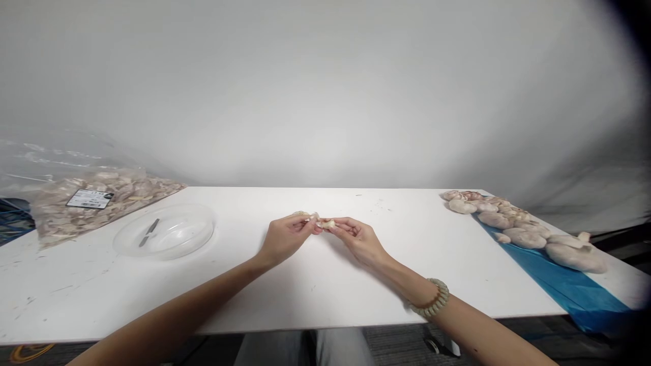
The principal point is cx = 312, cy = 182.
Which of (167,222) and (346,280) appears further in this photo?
(167,222)

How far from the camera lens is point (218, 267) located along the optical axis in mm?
278

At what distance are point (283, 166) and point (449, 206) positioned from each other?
0.566 meters

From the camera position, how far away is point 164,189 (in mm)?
438

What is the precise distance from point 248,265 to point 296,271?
9.0 centimetres

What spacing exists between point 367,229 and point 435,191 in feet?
1.391

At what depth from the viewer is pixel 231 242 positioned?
1.066ft

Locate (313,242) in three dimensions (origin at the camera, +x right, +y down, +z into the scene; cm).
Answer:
(0.2, 16.7, 33.6)

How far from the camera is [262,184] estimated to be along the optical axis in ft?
1.906

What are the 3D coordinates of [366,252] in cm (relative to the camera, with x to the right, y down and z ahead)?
(8.2, 14.2, 24.4)

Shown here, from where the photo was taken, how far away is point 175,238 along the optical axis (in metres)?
0.332

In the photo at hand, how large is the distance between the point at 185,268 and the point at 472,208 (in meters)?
0.676

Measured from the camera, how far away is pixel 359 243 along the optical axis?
253 millimetres

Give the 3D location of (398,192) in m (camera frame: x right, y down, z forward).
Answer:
(0.285, 0.044, 0.532)

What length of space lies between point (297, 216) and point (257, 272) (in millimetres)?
120

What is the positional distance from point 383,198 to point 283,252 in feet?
1.227

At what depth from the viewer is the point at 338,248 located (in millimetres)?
322

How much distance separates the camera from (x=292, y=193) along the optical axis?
488mm

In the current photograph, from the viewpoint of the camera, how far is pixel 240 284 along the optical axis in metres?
0.227
